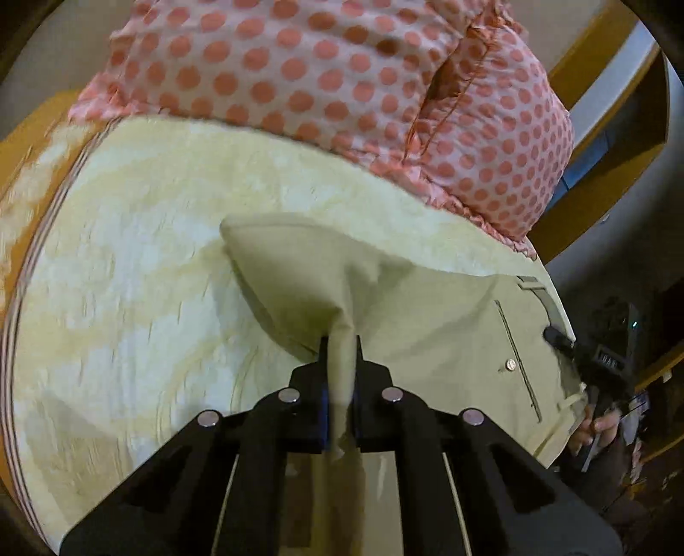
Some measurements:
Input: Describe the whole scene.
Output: A pair of khaki pants lies on a pale yellow bedspread, with a black gripper closed around a fold of the fabric. Pink pillows with darker polka dots rest at the far side of the bed. At the right, a person's hand holds a dark device near the other end of the pants.
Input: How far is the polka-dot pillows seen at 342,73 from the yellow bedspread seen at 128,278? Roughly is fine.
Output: 29 cm.
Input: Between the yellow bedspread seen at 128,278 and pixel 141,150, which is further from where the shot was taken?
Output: Pixel 141,150.
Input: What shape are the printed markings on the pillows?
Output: Round
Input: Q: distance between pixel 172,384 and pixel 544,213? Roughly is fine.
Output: 200 cm.
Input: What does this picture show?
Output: A black gripper holds a fold of khaki pants lying on a bed with polka-dot pillows.
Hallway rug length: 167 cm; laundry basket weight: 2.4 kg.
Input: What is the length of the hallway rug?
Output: 167 cm
